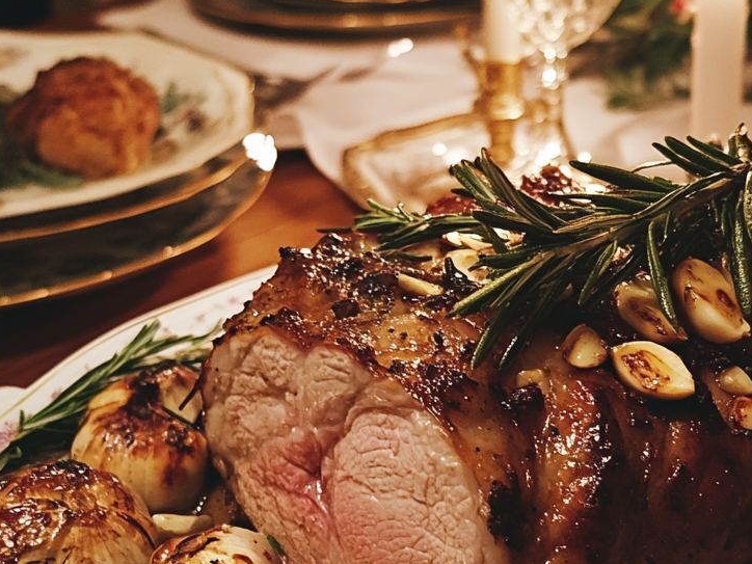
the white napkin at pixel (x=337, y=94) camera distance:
49.2in.
